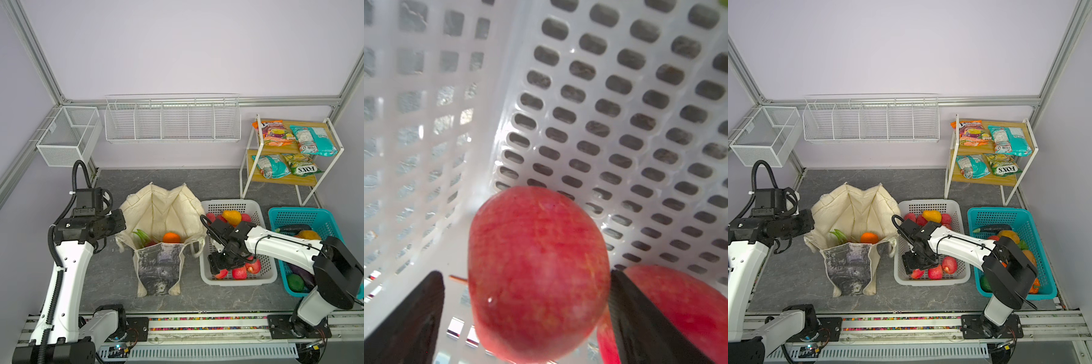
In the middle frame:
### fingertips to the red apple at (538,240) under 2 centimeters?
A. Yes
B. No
B

